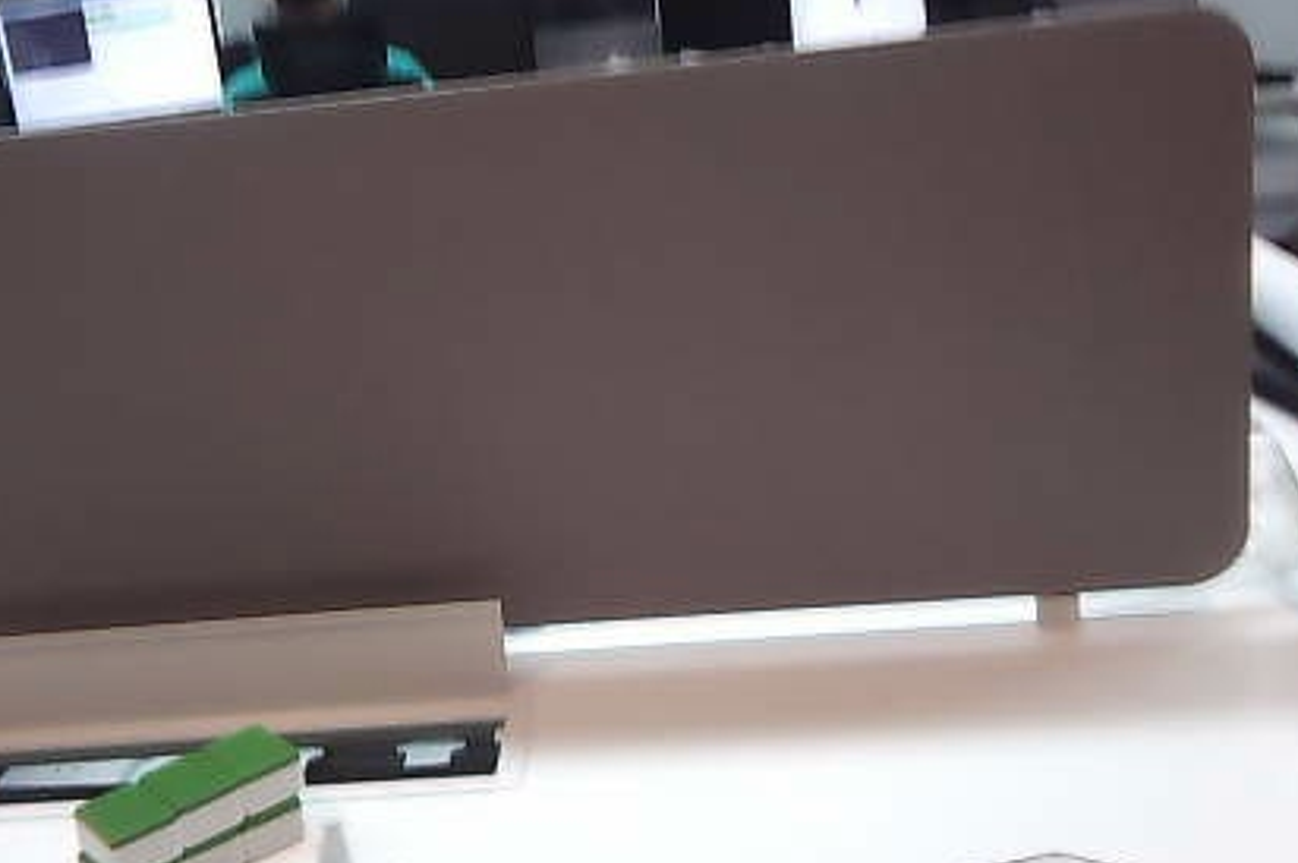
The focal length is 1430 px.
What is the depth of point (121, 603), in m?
0.86
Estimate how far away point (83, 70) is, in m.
2.93
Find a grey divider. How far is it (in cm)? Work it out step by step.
Location: (871, 322)
Edges: (351, 106), (383, 602)
Apparent size = √((383 − 351)² + (602 − 106)²) = 497 px
Real size ≈ 29.2 cm
Distance from the camera = focal length × real size / apparent size = 1430 × 29.2 / 497 = 84.0 cm
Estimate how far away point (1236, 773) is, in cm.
66.5
